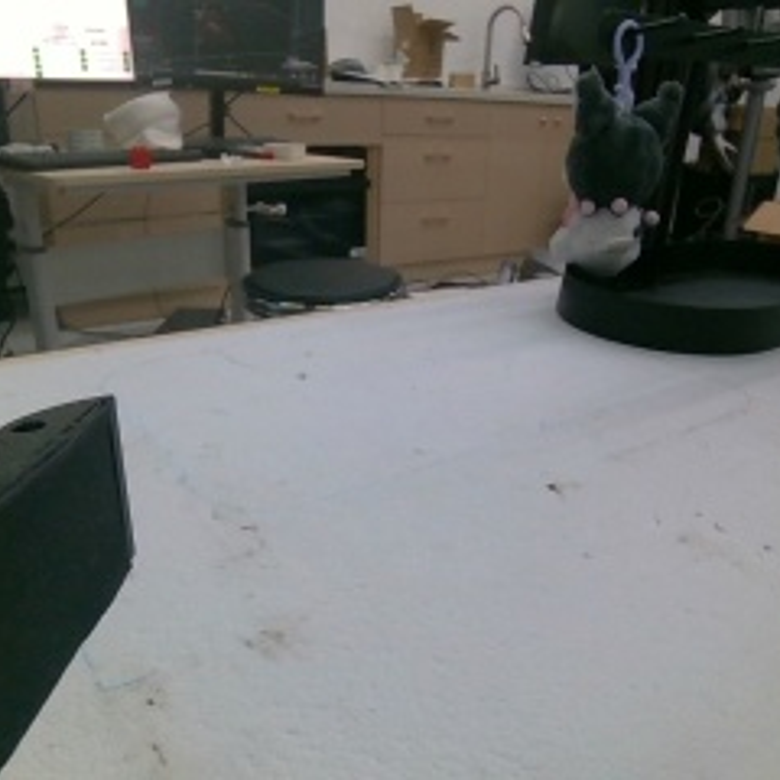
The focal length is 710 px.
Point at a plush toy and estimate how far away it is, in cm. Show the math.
Pixel: (615, 154)
Endpoints: (599, 271), (626, 107)
Size in pixels = √((626 - 599)² + (271 - 107)²) = 166 px
Real size ≈ 10.6 cm
Distance = focal length × real size / size in pixels = 710 × 10.6 / 166 = 45.3 cm
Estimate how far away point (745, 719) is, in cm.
17.0
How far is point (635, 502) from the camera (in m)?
0.263
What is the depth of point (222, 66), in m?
1.815
